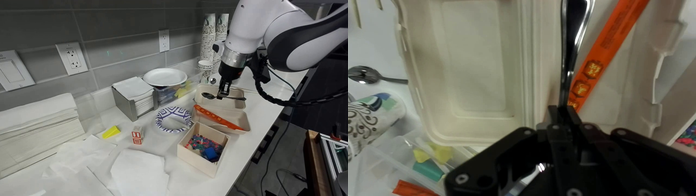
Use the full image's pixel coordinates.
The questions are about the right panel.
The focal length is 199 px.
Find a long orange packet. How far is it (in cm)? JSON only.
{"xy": [607, 46], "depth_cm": 22.5}
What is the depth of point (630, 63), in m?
0.24
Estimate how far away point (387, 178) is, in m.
0.47
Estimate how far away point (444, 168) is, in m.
0.37
